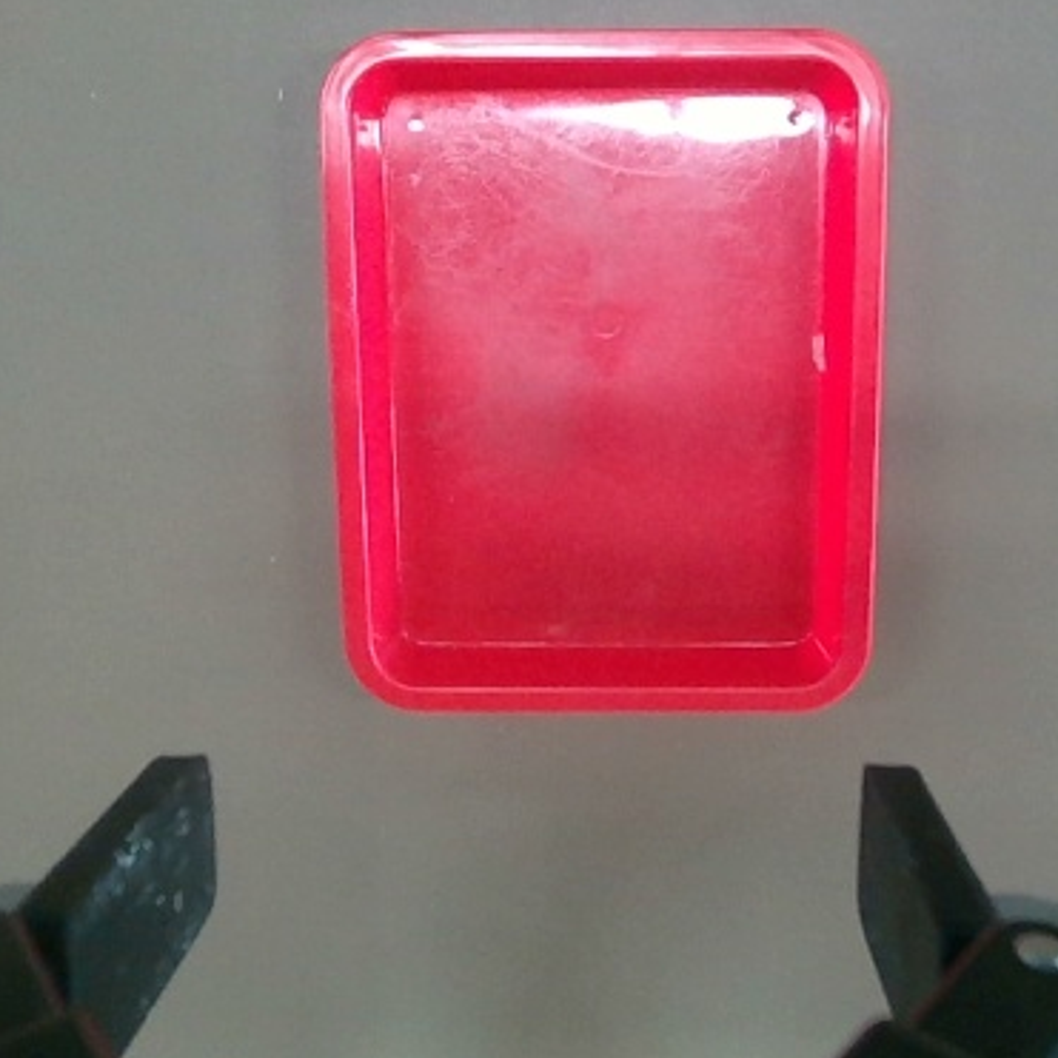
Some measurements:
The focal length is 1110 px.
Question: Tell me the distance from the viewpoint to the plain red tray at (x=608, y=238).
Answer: Around 55.4 cm.

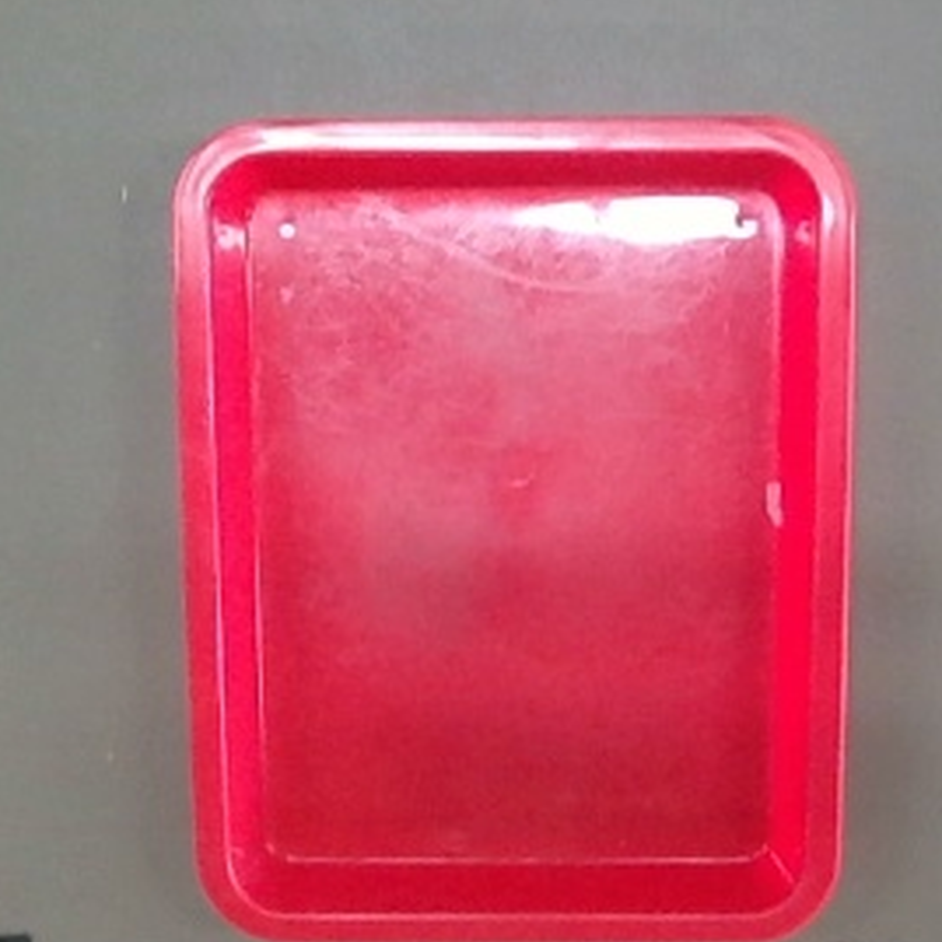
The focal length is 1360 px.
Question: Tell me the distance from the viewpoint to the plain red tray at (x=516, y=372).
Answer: Around 56.4 cm.

